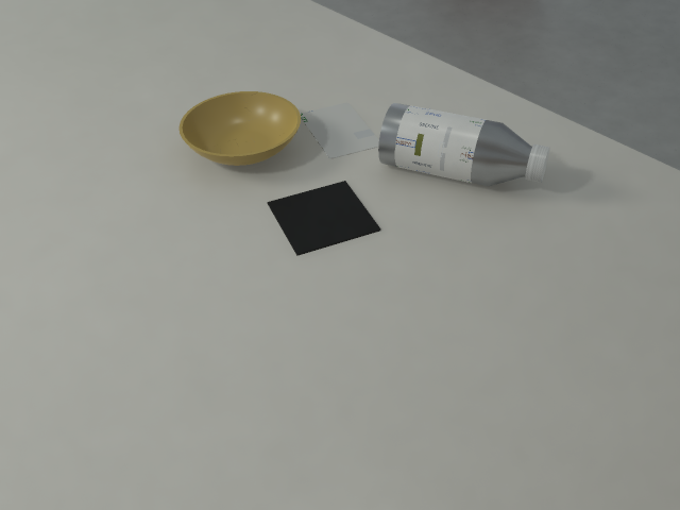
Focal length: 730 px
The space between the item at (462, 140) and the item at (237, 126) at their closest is 7.8 cm.
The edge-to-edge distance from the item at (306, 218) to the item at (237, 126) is 4.3 cm.
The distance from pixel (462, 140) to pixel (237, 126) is 22.8 cm.
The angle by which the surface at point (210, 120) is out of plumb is 43°.
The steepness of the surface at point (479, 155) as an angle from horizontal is 62°.
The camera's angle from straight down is 48°.
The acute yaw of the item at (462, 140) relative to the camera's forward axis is 66°.
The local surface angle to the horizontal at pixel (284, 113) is 56°.
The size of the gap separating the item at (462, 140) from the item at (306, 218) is 3.5 cm.
